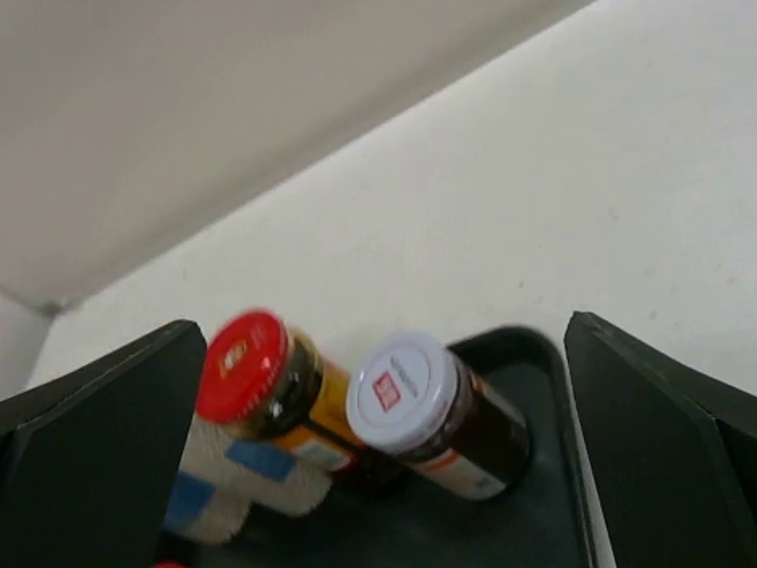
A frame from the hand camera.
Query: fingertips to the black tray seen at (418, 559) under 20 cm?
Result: no
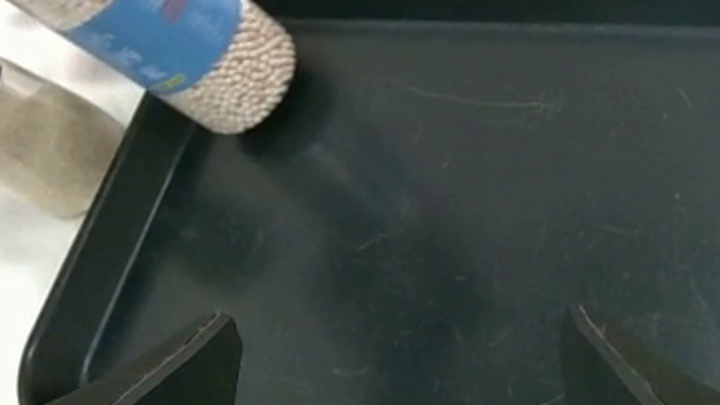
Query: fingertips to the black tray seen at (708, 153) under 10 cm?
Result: no
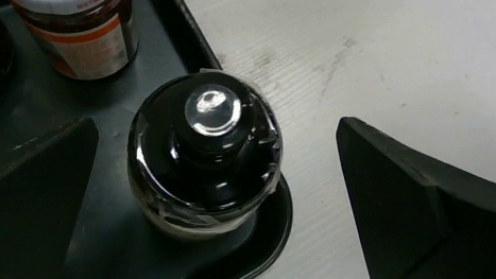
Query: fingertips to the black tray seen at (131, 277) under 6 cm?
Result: no
